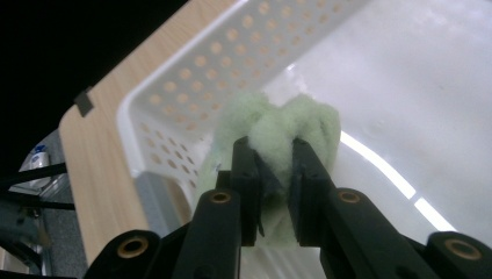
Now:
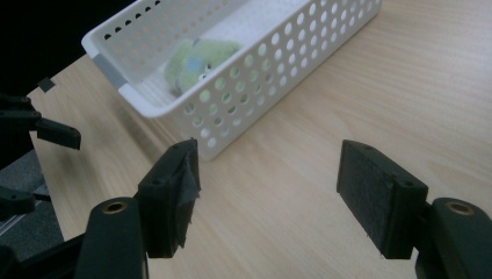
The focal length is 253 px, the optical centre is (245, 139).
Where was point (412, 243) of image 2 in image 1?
on the gripper
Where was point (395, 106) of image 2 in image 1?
out of view
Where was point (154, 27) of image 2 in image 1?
[223, 69]
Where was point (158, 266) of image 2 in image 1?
out of view
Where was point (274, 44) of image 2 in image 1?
out of view
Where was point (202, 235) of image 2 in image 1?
out of view
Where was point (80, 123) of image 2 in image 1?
[125, 191]
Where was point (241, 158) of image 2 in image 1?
out of view
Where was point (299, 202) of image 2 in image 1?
out of view
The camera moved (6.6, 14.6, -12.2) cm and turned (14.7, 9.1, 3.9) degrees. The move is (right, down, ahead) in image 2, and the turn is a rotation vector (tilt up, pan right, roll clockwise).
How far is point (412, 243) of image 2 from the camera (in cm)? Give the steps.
Same point in image 1: it moves with the camera, so can't triangulate
Depth ≈ 7.0 cm
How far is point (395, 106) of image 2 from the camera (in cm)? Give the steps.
Same point in image 1: out of view, so can't triangulate
Depth ≈ 21.7 cm
